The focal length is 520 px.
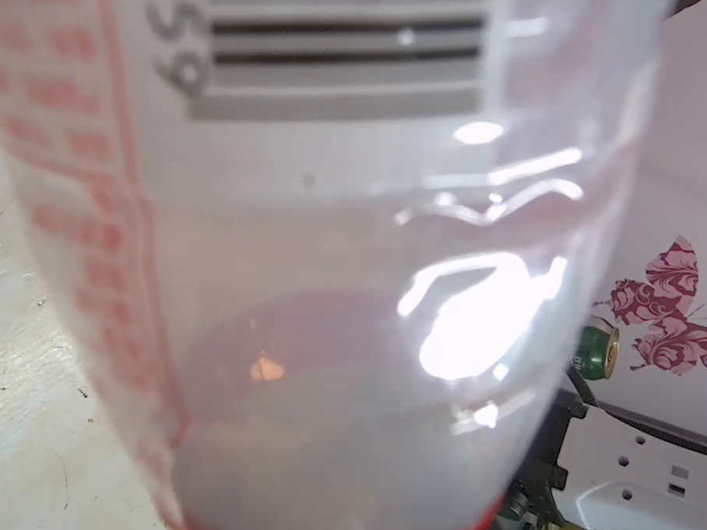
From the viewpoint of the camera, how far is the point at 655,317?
25.48 inches

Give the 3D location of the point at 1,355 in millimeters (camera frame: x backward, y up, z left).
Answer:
(-219, -35, 149)

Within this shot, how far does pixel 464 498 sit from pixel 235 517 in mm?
23

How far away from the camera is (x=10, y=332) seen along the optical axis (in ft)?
0.719

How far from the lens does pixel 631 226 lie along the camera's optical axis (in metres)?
0.611

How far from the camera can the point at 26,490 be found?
23.9cm

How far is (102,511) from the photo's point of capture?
27.2cm

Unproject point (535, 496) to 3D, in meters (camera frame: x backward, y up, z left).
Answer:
(-0.368, -0.141, -0.119)

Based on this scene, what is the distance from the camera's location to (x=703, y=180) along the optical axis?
0.545 metres

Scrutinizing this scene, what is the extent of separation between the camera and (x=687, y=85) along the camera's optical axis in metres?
0.513

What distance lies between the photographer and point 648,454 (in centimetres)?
35.0

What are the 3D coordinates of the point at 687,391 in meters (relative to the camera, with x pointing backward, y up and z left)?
(-0.666, -0.138, -0.401)

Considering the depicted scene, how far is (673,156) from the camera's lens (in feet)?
1.810
